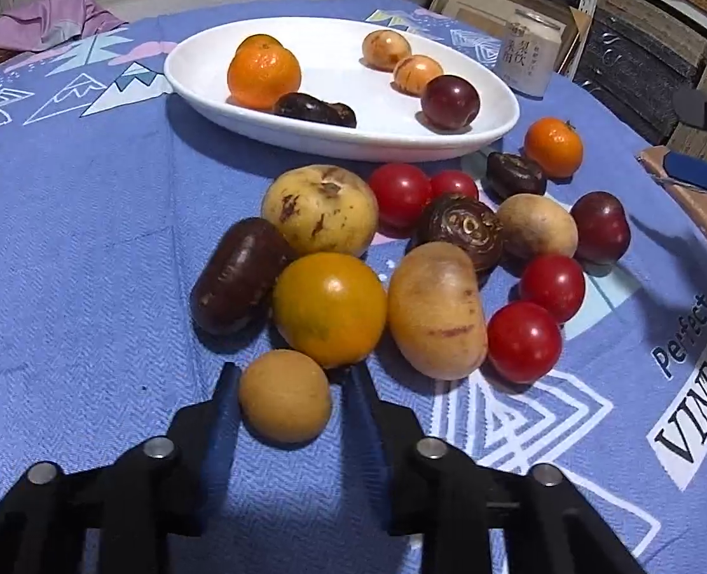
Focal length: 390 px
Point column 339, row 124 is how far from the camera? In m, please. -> Roughly 0.177 metres from the viewpoint.
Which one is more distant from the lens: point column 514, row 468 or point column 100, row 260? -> Point column 100, row 260 is deeper.
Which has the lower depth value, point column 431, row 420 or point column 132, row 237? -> I'd say point column 431, row 420.
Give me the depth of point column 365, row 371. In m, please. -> It's 0.115 metres away.
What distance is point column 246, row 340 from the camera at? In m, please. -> Around 0.135 metres.
